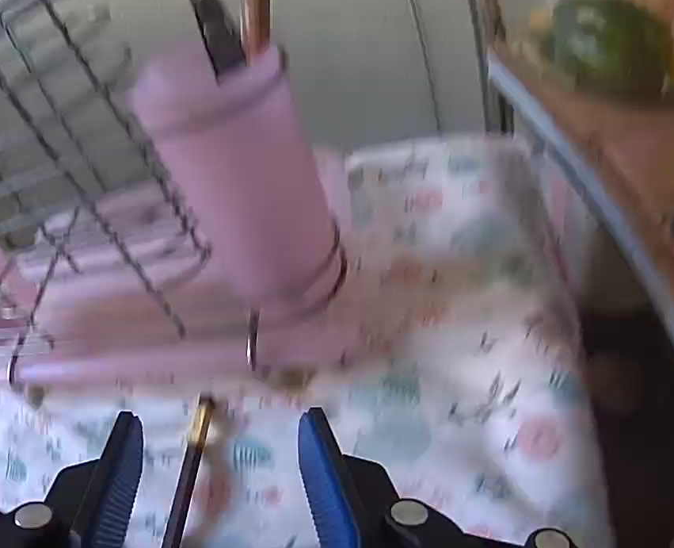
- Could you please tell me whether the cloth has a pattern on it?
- Yes, the cloth is printed with a colourful pattern on a white background.
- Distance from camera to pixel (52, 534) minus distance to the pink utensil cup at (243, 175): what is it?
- Looks like -11.3 cm.
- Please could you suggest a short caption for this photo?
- Gripper near a pink dish rack
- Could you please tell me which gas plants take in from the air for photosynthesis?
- Carbon dioxide
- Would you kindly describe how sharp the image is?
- The image is rather soft, with noticeable blur in places.
